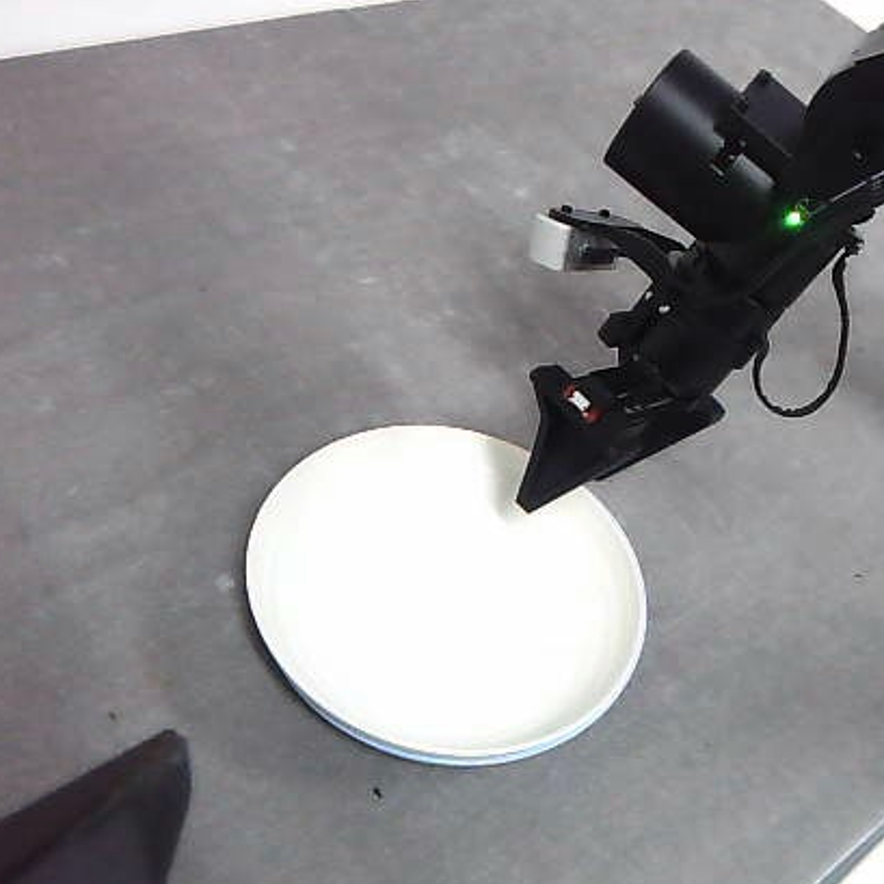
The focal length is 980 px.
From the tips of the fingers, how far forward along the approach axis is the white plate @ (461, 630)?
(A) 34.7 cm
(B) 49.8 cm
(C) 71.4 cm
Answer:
(A)
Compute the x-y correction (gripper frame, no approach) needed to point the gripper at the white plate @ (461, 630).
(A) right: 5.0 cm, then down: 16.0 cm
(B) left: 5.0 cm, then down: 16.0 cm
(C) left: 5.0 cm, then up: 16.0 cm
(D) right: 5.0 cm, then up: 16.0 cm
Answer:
(B)
